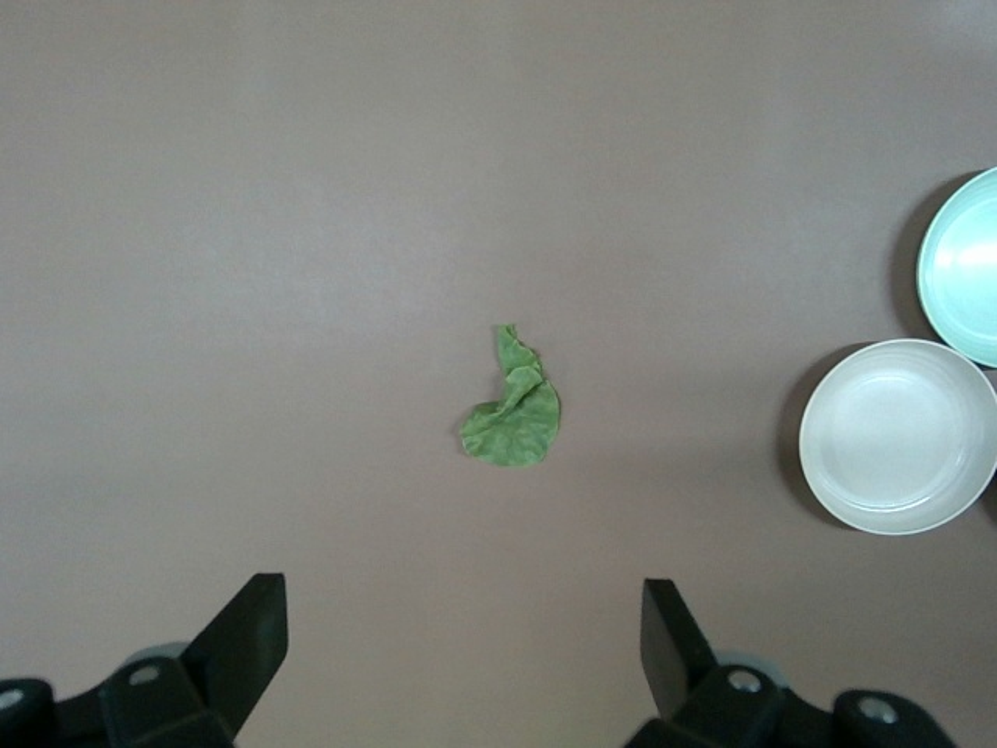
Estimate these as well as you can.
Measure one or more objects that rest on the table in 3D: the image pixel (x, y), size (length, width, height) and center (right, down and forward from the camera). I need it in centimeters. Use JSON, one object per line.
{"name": "green lettuce leaf", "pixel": [517, 429], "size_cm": [13.8, 9.1, 1.6], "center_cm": [2.1, 3.1, 62.1]}

